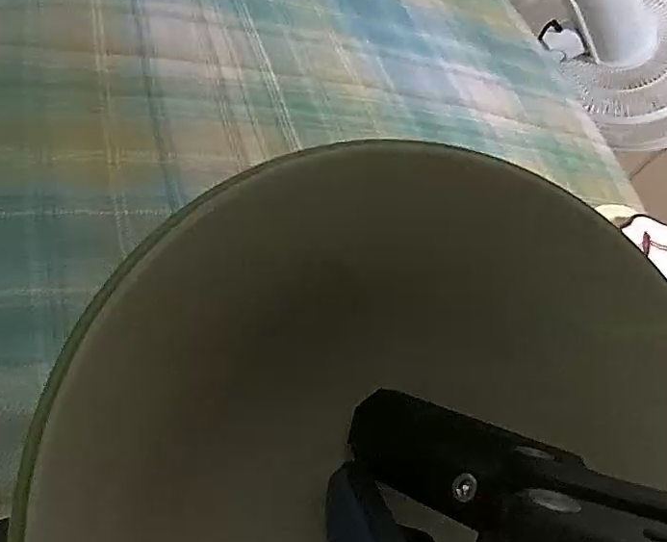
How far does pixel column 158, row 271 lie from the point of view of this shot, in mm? About 79 mm.
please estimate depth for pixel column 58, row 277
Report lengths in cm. About 16.5 cm.
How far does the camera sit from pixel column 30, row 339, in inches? About 6.0 in.
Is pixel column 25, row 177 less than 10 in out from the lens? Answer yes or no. Yes.
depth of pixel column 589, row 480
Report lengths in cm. About 7.8 cm.
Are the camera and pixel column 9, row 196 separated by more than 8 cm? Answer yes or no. Yes.
